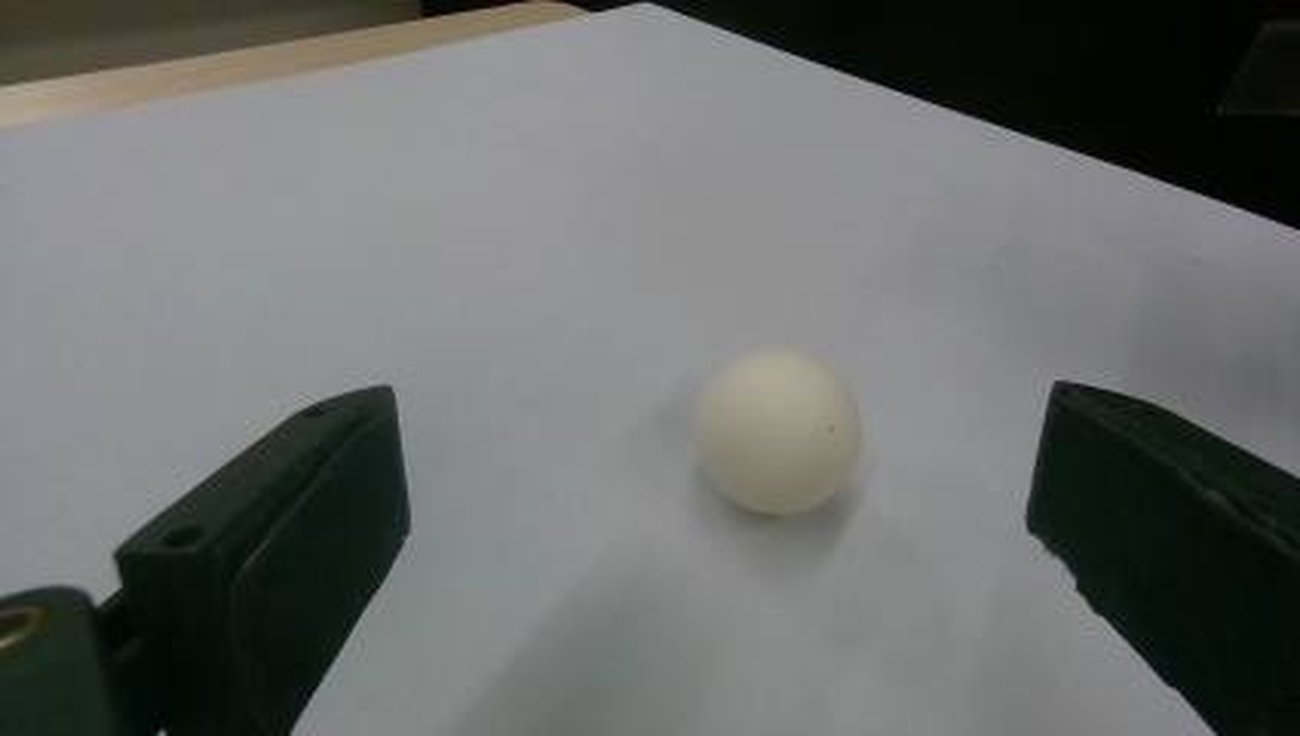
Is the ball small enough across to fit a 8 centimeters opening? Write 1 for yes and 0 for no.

1

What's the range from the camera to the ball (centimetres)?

About 15 centimeters

